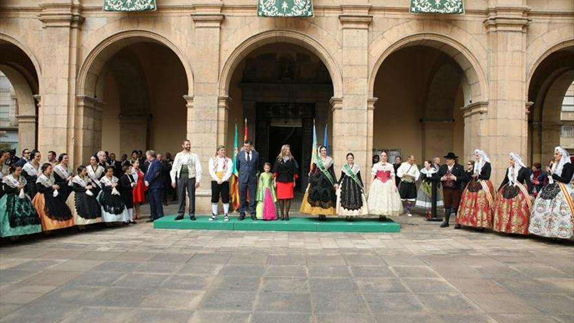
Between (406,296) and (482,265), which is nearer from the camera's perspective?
(406,296)

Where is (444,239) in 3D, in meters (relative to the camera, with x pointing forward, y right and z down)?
(8.25, 2.95, 1.45)

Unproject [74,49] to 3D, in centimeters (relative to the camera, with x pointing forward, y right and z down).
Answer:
(1141, -551, -289)

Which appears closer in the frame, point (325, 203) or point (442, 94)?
point (325, 203)

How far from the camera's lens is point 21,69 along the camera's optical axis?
15570mm

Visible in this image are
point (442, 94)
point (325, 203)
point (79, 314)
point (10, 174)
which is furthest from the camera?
point (442, 94)

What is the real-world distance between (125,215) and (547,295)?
795 centimetres

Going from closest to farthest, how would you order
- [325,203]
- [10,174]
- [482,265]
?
[482,265] → [10,174] → [325,203]

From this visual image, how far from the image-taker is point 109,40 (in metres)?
11.5

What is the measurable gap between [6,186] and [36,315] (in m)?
4.24

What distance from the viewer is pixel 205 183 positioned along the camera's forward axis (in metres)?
11.1

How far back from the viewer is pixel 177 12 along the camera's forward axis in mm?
11297

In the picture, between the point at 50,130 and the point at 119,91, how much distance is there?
15.3 ft

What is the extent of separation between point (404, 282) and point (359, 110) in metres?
6.57

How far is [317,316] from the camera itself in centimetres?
402

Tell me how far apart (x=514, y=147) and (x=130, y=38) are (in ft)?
33.4

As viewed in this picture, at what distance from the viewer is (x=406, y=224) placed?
400 inches

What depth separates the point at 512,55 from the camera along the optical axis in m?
11.1

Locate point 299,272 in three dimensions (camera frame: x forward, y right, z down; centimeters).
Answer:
(555, 15, 140)

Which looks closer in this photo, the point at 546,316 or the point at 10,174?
the point at 546,316

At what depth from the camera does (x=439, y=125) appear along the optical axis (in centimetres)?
1556

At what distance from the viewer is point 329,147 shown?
15773mm

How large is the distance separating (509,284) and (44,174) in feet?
25.3
